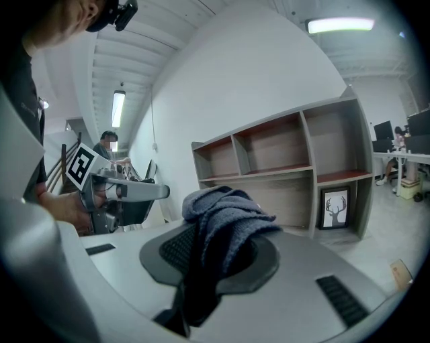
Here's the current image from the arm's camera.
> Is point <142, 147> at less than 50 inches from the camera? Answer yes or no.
No.
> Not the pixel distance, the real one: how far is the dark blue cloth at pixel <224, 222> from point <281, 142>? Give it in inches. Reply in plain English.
The dark blue cloth at pixel <224, 222> and point <281, 142> sit about 20.9 inches from each other.
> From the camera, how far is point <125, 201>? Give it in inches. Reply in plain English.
From the viewpoint of this photo, point <125, 201> is 4.7 inches away.
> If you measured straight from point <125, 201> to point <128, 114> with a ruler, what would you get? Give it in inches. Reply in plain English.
The segment joining point <125, 201> and point <128, 114> has a length of 124.5 inches.
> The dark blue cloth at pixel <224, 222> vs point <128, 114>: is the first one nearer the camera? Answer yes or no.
Yes.
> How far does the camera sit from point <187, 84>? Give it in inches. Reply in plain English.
The camera's distance to point <187, 84> comes out to 33.0 inches.
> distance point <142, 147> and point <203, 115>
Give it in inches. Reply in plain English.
The straight-line distance between point <142, 147> and point <203, 115> is 76.1 inches.
